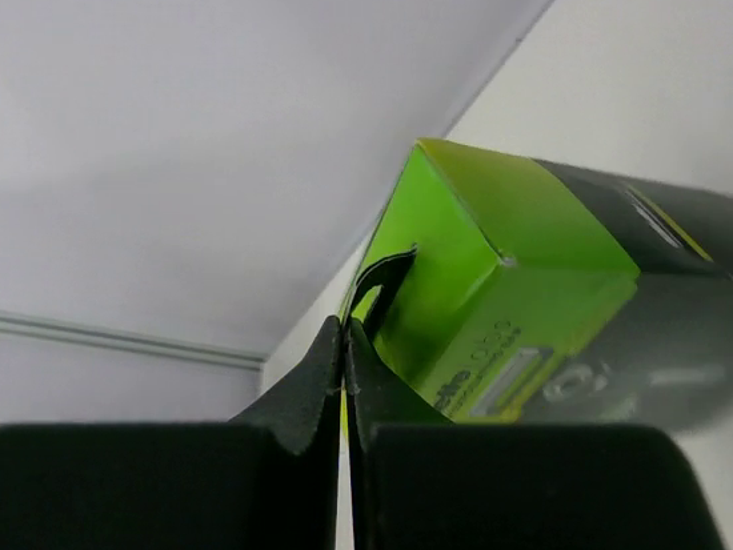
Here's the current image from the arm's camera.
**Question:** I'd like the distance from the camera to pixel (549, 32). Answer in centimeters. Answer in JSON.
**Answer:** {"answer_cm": 40.9}

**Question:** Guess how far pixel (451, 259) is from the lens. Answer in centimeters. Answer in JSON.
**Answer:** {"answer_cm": 13.0}

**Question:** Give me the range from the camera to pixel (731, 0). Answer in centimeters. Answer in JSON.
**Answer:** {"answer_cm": 27.8}

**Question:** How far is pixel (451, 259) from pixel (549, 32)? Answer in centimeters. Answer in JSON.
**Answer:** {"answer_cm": 35.8}

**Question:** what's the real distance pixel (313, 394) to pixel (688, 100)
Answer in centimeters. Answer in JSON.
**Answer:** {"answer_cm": 29.8}

